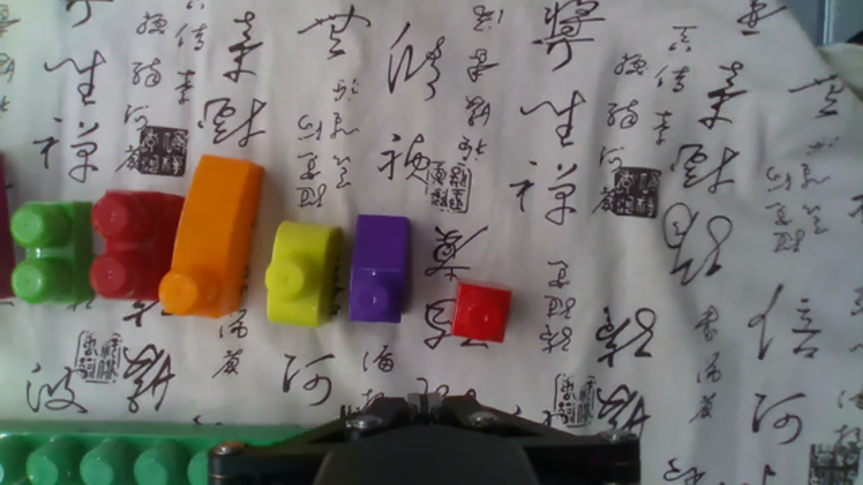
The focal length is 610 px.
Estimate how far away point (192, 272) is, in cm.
33.6
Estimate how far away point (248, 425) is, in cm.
38.6
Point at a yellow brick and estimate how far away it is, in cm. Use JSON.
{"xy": [301, 271], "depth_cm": 33.3}
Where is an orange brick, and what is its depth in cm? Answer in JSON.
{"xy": [202, 283], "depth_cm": 33.6}
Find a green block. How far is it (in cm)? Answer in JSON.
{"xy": [51, 231], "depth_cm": 35.6}
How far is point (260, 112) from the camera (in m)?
0.389
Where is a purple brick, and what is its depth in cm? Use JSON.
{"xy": [379, 264], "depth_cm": 35.2}
